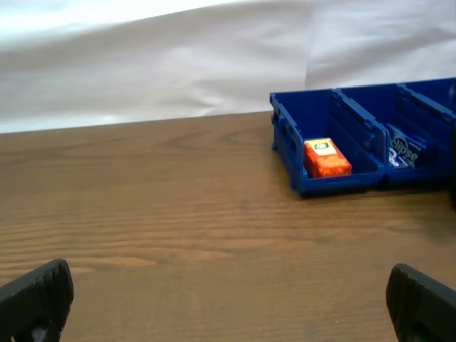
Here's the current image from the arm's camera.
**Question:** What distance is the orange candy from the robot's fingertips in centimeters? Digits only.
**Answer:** 31

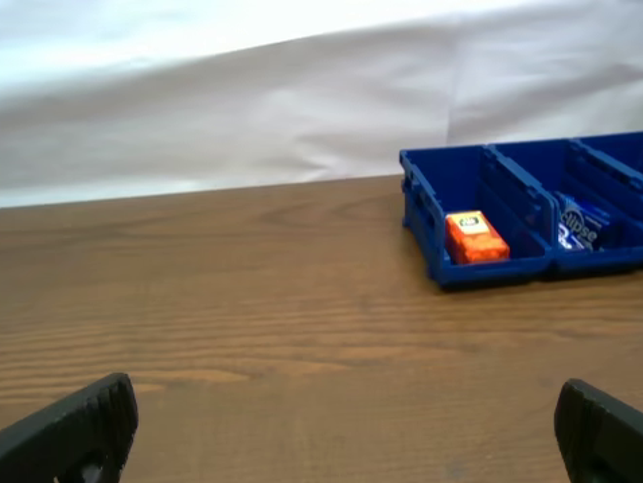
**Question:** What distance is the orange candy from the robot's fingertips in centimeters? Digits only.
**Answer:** 32

